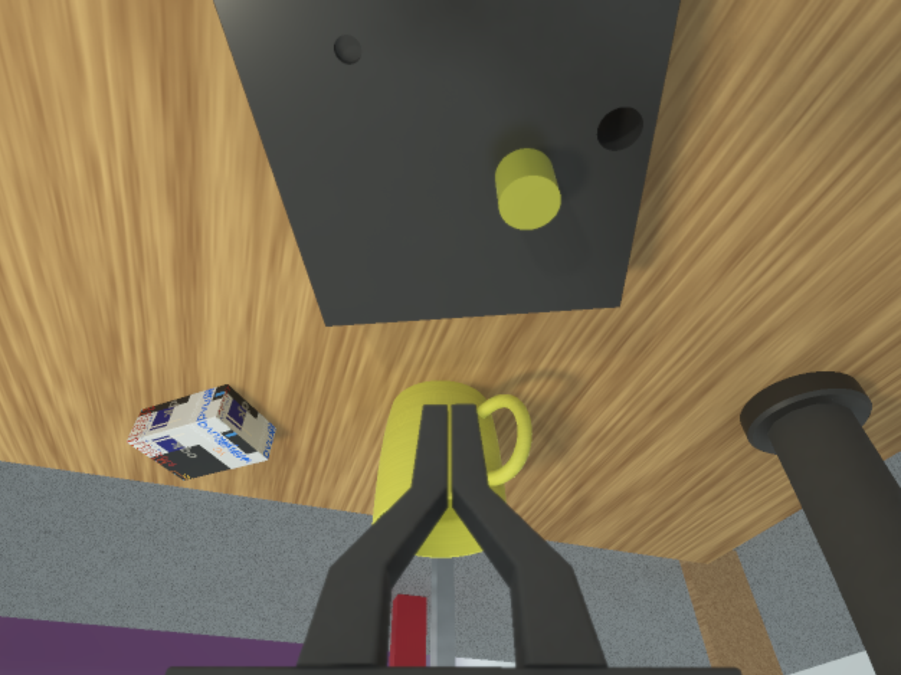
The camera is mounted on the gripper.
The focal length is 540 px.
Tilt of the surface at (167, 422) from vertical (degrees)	1
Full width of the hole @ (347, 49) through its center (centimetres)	1.1
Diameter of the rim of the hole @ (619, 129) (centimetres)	2.0
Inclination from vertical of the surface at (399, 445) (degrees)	3
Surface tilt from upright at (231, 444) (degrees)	90
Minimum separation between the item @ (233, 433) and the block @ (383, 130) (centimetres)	14.4
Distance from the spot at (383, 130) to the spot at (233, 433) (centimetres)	28.0
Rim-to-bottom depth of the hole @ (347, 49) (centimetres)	0.3
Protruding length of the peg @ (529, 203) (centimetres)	2.4
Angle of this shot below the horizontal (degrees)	44
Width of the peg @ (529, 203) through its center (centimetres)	2.7
